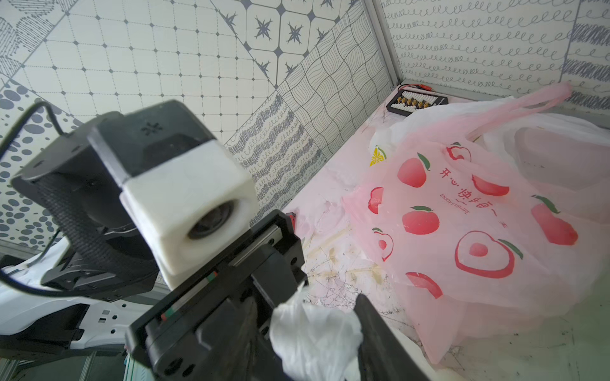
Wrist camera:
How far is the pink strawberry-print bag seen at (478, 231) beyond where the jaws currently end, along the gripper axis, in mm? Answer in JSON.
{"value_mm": 183}
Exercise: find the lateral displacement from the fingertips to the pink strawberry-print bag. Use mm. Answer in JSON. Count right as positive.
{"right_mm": 248}
